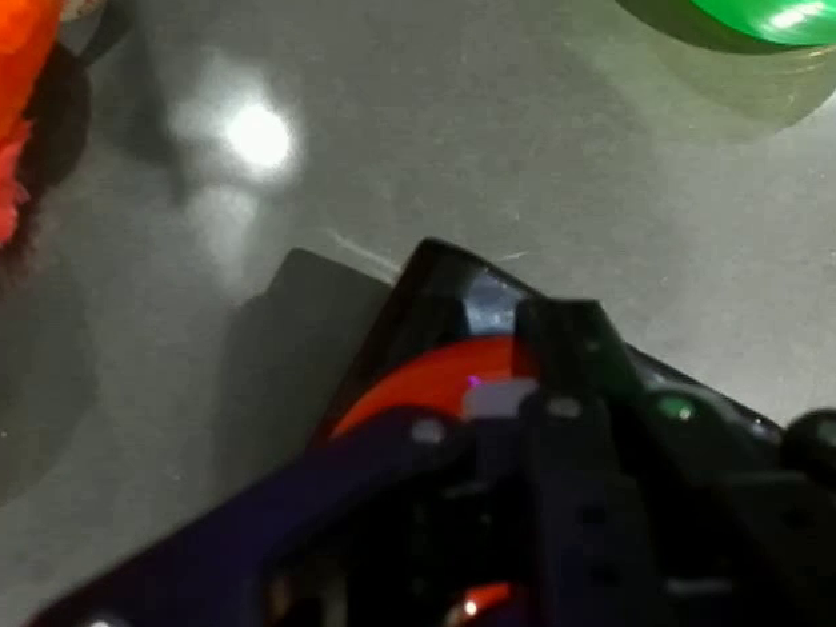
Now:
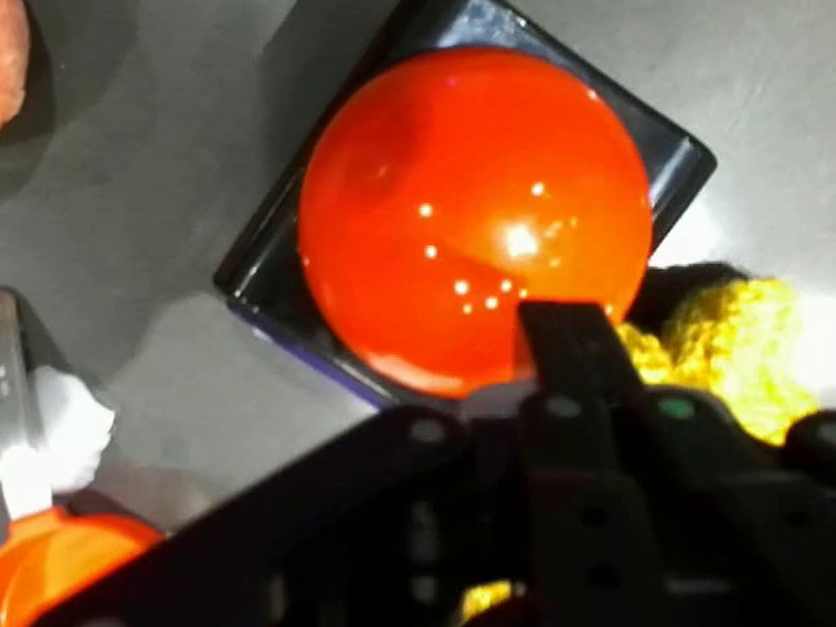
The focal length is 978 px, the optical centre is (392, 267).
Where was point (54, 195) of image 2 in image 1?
out of view
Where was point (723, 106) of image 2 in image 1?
hidden
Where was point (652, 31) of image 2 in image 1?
[690, 365]
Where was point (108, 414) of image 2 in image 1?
out of view
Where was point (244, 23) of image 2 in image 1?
[222, 374]
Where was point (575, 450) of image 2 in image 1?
on the gripper
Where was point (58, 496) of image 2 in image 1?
out of view
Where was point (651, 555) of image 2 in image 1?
on the gripper
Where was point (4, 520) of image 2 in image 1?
out of view
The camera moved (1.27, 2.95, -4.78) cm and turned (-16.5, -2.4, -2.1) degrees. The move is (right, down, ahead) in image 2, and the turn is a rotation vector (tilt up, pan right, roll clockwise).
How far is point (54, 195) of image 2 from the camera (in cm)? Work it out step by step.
Same point in image 1: out of view, so can't triangulate
Depth by eye: about 32.6 cm
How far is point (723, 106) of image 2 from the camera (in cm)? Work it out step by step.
Same point in image 1: hidden, so can't triangulate
Depth by eye: about 33.6 cm
